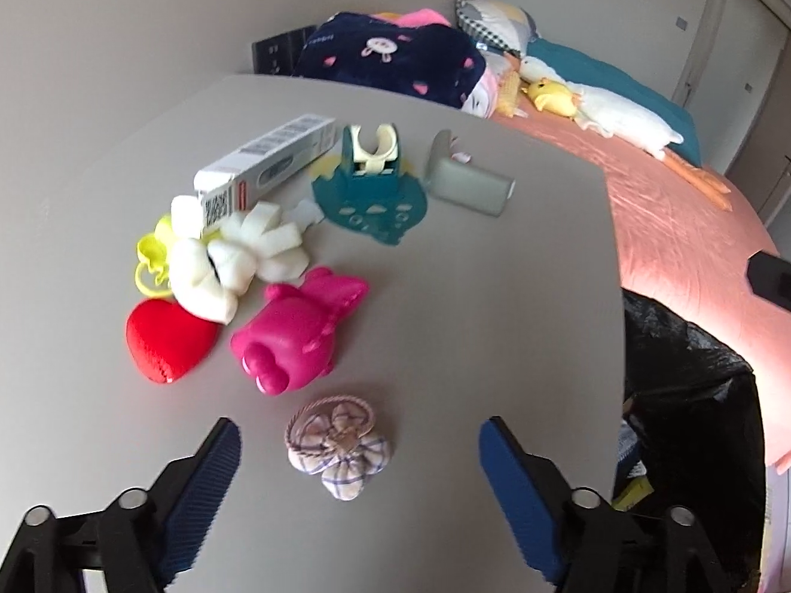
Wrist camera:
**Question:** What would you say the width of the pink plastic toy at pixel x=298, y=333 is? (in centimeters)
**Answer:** Somewhere near 3.4 cm.

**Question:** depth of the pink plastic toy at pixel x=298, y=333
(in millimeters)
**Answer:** About 138 mm.

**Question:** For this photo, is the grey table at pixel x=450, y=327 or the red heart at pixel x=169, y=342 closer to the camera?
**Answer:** The red heart is nearer the lens.

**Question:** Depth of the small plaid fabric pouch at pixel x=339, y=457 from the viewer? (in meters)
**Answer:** I'd estimate 0.138 m.

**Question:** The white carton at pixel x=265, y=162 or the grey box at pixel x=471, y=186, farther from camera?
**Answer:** The grey box is further.

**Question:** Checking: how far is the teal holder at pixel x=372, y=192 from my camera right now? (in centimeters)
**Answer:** About 23.5 cm.

